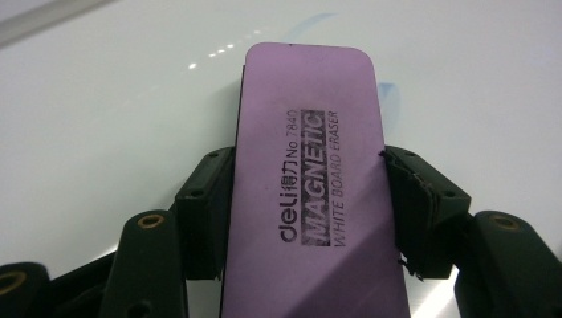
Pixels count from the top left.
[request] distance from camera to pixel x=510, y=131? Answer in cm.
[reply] 13.8
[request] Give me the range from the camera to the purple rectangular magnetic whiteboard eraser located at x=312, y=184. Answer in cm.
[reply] 8.4
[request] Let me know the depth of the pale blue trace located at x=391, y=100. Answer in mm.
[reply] 142
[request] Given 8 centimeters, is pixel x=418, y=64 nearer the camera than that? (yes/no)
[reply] no
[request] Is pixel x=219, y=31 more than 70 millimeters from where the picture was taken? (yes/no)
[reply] yes
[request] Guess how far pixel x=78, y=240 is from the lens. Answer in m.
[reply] 0.108
